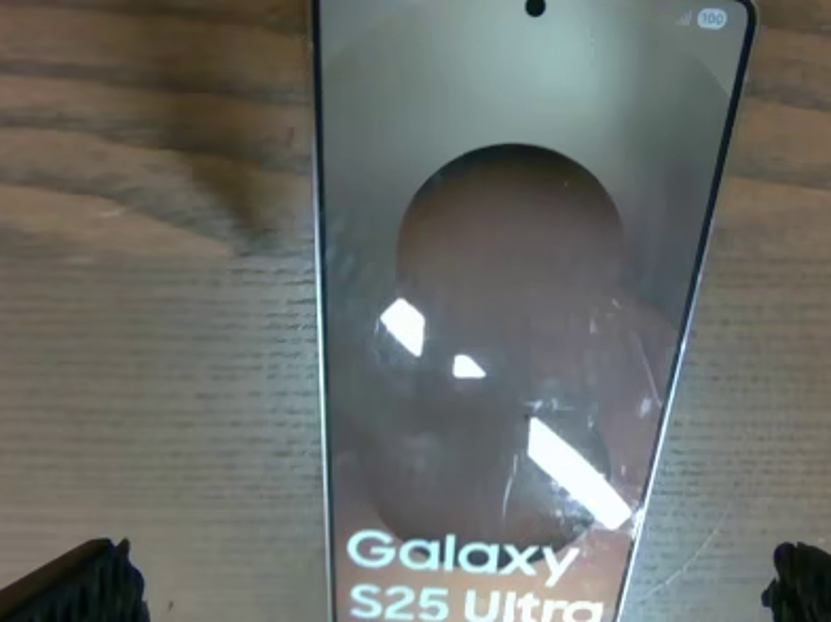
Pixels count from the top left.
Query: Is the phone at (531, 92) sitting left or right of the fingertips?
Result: Right, no doubt.
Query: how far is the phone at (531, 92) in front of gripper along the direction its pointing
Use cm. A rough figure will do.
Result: It's 6 cm.
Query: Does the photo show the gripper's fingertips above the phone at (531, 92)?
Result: No.
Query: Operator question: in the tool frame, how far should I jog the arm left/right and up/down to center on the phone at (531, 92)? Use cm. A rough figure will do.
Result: Move the gripper 1 cm to the right and 6 cm up.
